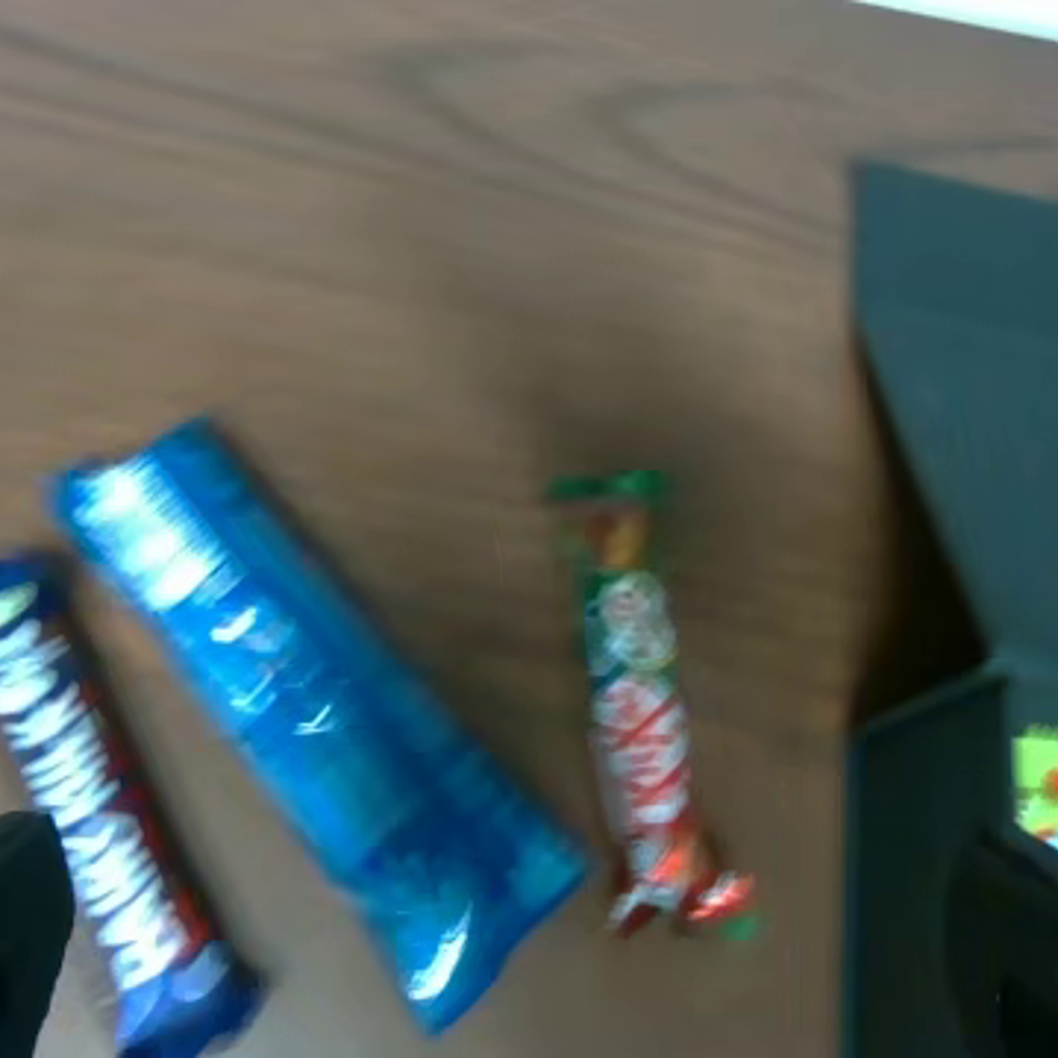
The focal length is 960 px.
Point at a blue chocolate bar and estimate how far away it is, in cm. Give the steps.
Position in the image: (454, 865)
Endpoints: (148, 446), (509, 950)
Apparent size = √((509 − 148)² + (950 − 446)²) = 620 px
True size ≈ 16.3 cm
Depth = focal length × true size ÷ apparent size = 960 × 16.3 ÷ 620 = 25.2 cm
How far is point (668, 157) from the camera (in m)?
0.380
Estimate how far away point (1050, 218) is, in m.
0.393
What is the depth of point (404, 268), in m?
0.344
